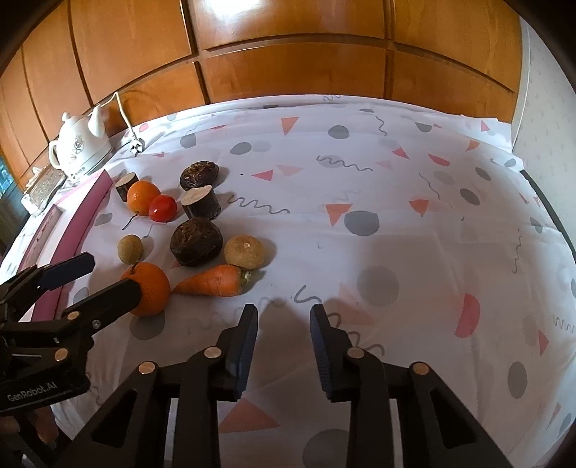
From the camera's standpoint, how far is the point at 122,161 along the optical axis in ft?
0.964

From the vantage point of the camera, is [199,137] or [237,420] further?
[199,137]

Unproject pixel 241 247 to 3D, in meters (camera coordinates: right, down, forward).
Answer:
(-0.028, -0.002, 0.147)

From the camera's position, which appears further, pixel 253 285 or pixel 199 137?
pixel 199 137

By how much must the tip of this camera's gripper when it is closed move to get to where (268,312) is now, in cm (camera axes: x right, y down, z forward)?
(-1.1, 0.2, 0.8)

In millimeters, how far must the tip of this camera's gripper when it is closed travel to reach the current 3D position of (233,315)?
35

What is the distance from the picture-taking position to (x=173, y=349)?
12.2 cm

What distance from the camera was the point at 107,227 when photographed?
20.8 centimetres

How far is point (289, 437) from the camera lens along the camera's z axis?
0.086 meters

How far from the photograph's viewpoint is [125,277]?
0.403 feet

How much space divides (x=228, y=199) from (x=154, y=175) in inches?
5.90

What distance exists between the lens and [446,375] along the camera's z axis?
0.300 ft

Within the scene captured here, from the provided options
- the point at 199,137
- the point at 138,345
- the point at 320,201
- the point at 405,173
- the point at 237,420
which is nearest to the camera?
the point at 237,420

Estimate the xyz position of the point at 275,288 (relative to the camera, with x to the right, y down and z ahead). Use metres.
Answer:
(-0.005, 0.025, 0.148)

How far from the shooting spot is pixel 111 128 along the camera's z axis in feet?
1.368

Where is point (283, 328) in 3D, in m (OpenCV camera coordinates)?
(0.000, 0.047, 0.130)

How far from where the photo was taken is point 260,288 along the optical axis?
14.9 cm

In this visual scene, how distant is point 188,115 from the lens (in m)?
0.382

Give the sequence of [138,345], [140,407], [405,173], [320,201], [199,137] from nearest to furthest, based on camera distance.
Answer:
[140,407]
[138,345]
[320,201]
[405,173]
[199,137]

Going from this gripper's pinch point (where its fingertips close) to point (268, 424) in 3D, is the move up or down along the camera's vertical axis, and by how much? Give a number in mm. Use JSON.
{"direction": "down", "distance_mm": 56}

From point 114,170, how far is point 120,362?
0.347 meters

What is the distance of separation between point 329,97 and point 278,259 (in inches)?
14.37

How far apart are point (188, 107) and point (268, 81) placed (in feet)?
0.641

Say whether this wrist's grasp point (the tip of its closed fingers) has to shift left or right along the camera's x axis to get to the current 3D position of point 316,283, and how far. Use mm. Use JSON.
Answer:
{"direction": "right", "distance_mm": 22}

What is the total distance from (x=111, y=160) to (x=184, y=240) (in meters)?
0.453

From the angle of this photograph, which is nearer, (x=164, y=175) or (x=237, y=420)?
(x=237, y=420)

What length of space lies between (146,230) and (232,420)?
19.0 cm
